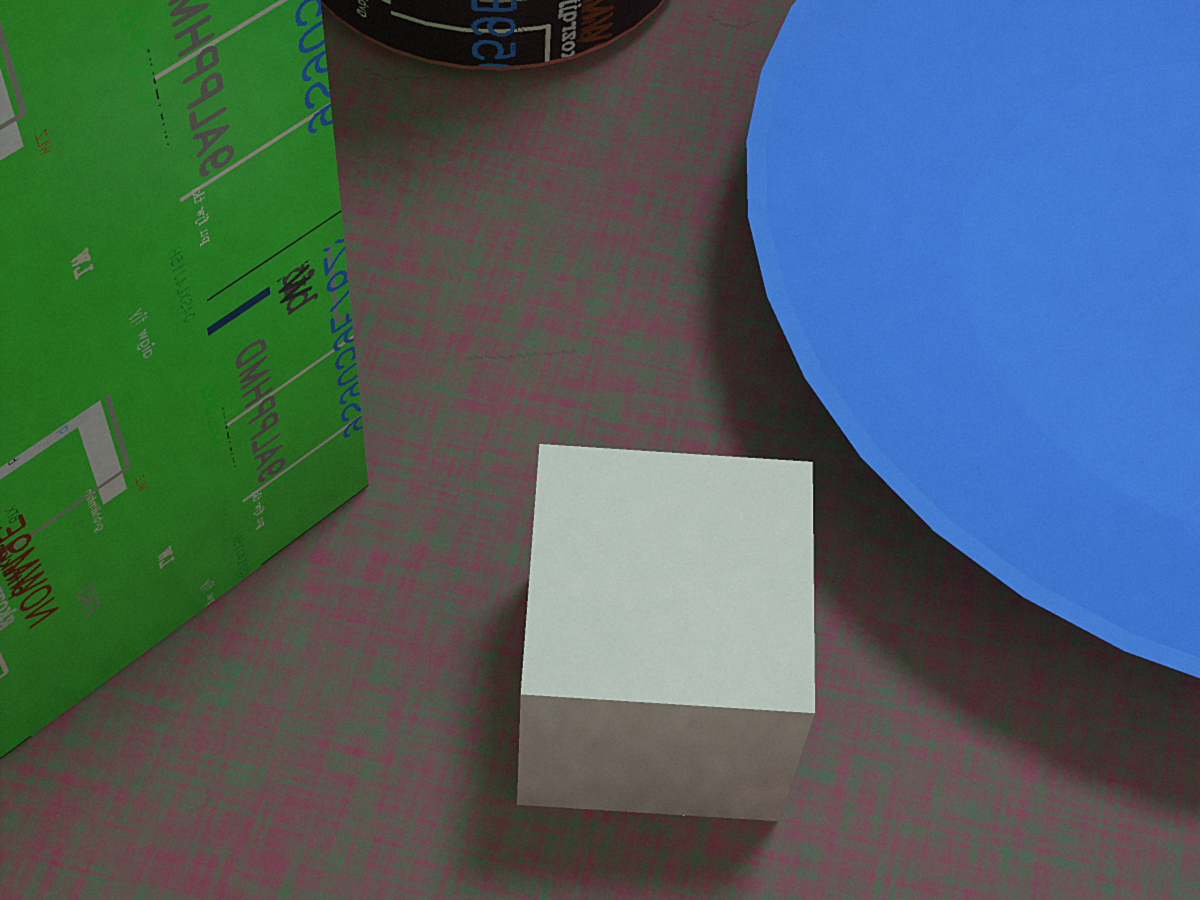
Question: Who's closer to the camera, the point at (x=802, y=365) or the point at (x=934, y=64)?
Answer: the point at (x=802, y=365)

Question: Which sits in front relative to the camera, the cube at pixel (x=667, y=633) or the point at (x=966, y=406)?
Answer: the cube at pixel (x=667, y=633)

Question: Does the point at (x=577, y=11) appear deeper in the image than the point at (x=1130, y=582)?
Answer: yep

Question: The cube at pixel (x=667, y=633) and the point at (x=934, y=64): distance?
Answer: approximately 13.4 centimetres

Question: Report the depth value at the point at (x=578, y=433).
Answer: approximately 31.3 centimetres

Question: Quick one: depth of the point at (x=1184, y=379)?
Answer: approximately 31.9 centimetres

